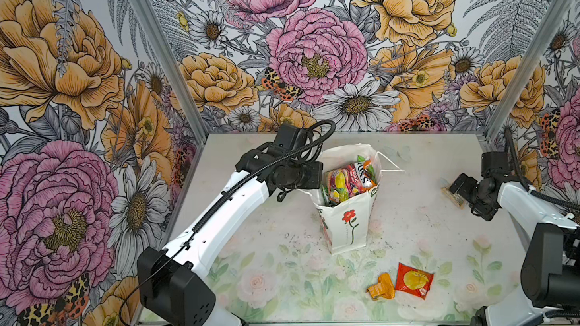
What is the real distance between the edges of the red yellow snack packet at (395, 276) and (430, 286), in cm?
9.8
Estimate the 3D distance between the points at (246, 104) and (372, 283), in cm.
77.4
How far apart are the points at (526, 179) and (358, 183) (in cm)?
38.8
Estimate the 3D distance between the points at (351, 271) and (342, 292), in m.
0.07
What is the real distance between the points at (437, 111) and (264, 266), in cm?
85.6
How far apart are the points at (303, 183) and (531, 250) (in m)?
0.46
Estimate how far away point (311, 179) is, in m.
0.70
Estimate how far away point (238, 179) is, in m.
0.52
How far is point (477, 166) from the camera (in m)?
0.80
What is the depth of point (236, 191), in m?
0.50
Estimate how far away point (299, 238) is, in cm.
94.0
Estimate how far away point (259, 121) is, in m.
1.22
